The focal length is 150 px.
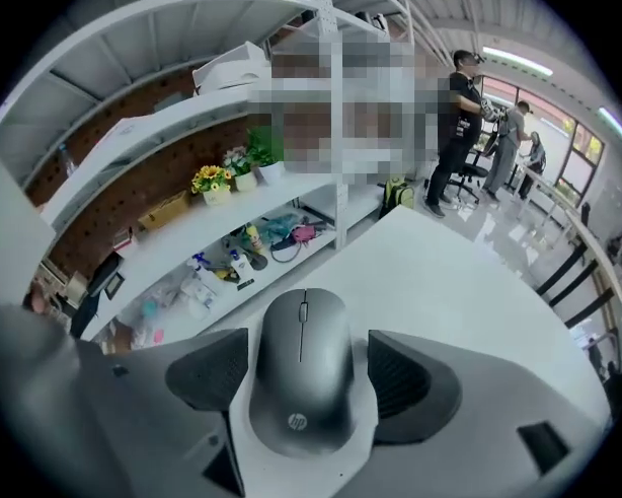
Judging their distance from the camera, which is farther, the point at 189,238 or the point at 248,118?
the point at 248,118

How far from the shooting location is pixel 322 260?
1.102 metres

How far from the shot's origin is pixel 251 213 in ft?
2.002

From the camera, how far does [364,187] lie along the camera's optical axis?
1482 millimetres

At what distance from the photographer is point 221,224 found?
22.44 inches

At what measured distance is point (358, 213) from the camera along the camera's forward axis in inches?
48.06

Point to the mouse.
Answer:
(301, 369)

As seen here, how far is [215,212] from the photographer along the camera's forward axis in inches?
24.94

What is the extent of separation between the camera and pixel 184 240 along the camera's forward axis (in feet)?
1.746

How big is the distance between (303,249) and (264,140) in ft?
2.146

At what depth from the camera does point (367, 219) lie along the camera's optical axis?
4.618 ft

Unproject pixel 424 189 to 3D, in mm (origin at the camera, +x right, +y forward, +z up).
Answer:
(1557, 1751, 826)

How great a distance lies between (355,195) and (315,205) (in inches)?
17.74

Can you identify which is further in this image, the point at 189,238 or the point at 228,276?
the point at 228,276

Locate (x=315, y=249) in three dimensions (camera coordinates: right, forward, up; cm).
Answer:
(3.0, 101.3, 0.0)

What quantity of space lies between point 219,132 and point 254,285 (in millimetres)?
1068

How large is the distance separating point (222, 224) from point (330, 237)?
719mm

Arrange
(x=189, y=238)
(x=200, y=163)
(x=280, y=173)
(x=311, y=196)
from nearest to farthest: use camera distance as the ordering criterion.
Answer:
(x=189, y=238), (x=280, y=173), (x=200, y=163), (x=311, y=196)
